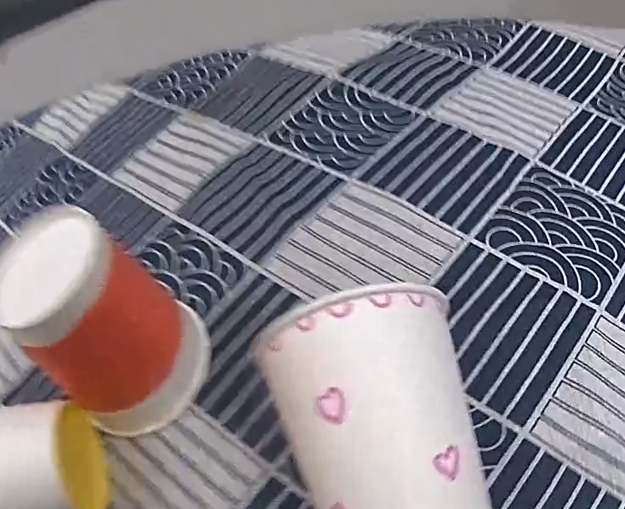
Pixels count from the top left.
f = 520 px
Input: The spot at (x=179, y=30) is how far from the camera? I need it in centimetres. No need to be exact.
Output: 61 centimetres
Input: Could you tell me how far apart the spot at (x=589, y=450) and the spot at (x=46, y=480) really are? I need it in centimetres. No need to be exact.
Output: 22 centimetres
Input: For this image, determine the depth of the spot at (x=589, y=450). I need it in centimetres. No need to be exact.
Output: 18 centimetres
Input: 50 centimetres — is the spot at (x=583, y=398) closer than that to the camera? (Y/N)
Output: Y
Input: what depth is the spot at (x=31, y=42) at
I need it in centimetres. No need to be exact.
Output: 60 centimetres
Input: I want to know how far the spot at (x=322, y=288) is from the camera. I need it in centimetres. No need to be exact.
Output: 25 centimetres
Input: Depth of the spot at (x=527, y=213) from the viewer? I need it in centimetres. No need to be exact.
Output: 26 centimetres
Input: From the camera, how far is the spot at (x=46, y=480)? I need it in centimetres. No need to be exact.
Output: 17 centimetres
